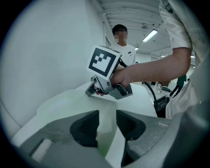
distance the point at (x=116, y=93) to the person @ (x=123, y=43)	70.7 cm
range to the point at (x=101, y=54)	9.7 cm
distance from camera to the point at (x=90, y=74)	86.1 cm
